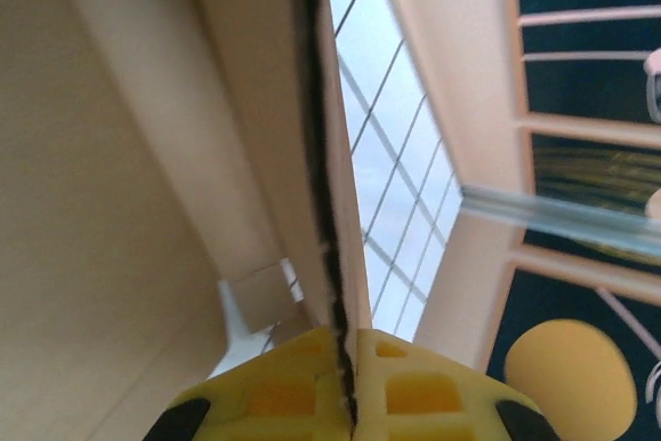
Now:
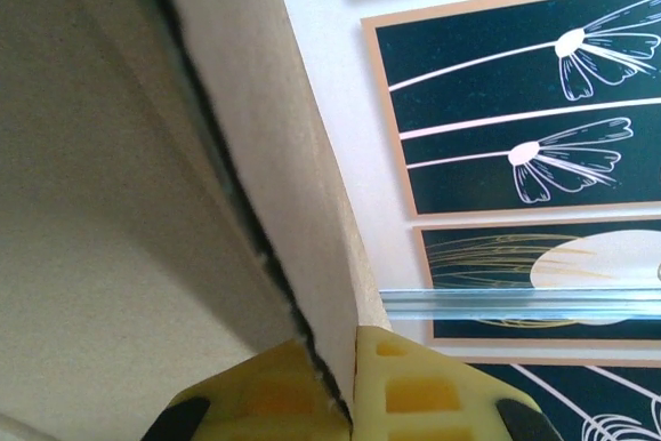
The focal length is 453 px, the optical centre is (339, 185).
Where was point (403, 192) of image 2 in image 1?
[515, 86]
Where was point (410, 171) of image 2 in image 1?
[526, 64]
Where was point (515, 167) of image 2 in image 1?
[654, 75]
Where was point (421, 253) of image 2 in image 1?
[527, 156]
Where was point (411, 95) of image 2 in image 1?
out of view
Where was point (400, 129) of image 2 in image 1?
[521, 11]
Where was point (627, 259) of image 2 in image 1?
out of view
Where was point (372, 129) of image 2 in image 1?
[490, 9]
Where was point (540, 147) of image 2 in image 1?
out of view
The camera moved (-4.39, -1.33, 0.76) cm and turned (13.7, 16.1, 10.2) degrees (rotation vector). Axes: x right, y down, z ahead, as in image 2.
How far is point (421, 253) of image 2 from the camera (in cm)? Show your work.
Match in image 1: (527, 156)
Lens distortion: small
With the camera's turn undone = (527, 156) rotated by (-13.7, -16.1, -10.2) degrees = (393, 243)
Disparity in x = 393 - 421 = -28 px
Pixels from centre = 393 - 339 = 54 px
Depth = (focal length * move right - pixels from centre * move ahead) / disparity = (453 * (-4.39) - 54 * 0.76) / (-28) = (-1988.67 - 41.04) / (-28) = -2029.71 / (-28) = 72.5 cm
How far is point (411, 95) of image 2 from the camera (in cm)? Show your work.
Match in image 1: out of view, so can't triangulate
Depth by eye: about 46.0 cm
